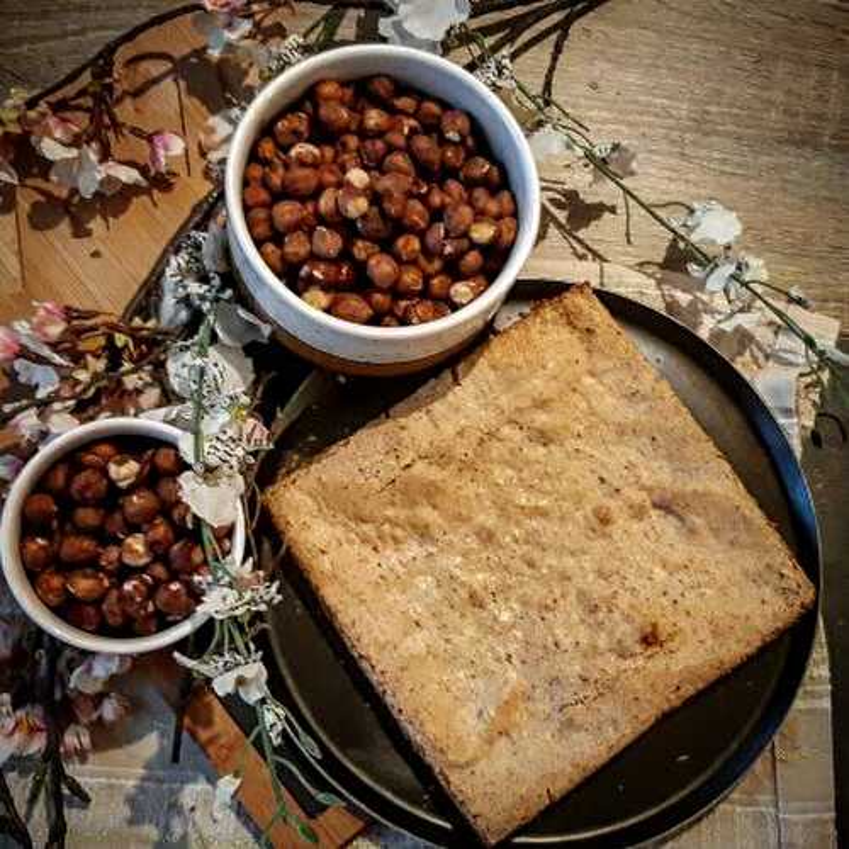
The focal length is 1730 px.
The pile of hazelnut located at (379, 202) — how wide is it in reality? 4.5 in
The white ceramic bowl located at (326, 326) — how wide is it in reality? 5.0 in
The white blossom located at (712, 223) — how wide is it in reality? 1.0 in
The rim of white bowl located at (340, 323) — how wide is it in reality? 5.1 in
